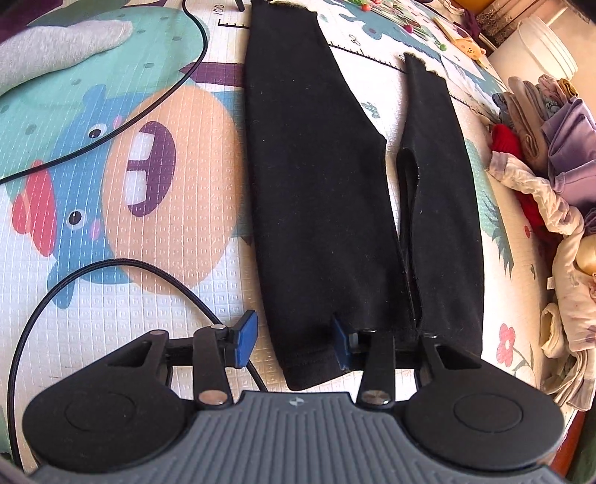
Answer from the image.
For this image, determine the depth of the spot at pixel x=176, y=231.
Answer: around 16.5 centimetres
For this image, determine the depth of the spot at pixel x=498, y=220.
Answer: around 31.4 centimetres
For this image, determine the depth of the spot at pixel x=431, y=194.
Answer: around 24.6 centimetres
